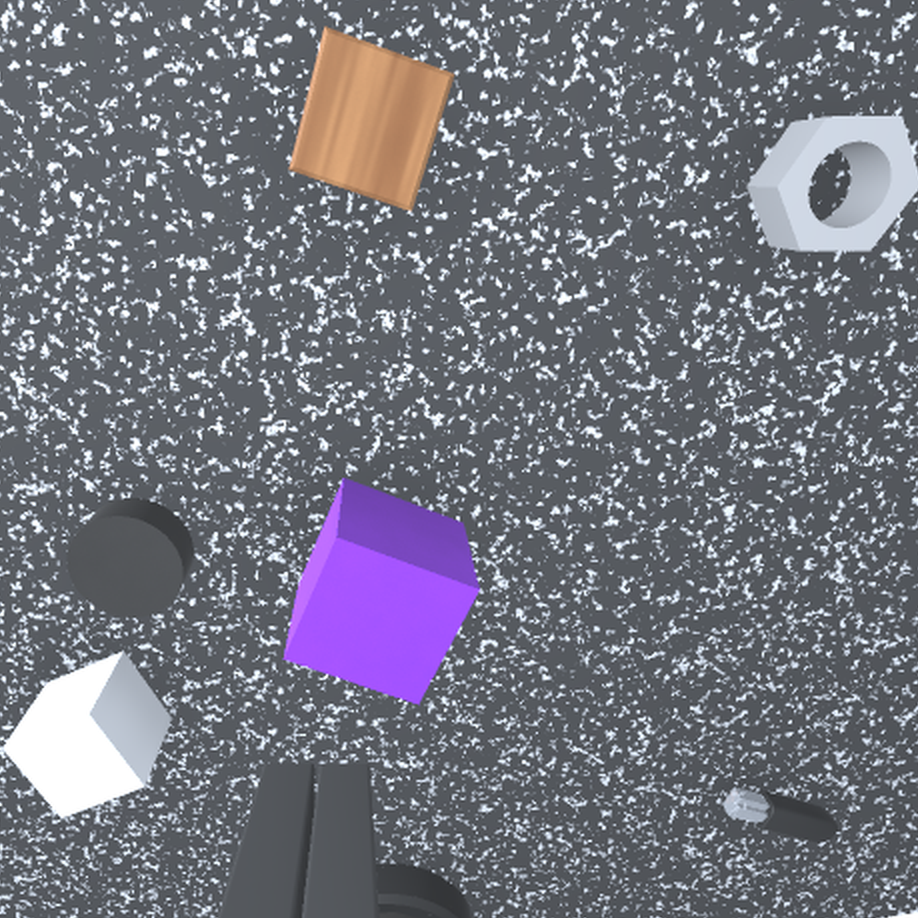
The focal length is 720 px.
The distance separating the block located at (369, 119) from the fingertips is 175 mm.
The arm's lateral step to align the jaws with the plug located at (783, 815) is 193 mm to the right.
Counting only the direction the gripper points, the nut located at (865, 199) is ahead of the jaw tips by 158 mm.
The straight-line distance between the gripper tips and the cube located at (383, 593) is 123 mm.
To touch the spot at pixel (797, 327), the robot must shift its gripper 159 mm to the right, 52 mm up and 170 mm forward.
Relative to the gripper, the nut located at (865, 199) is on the right.
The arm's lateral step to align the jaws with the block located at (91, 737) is 102 mm to the left.
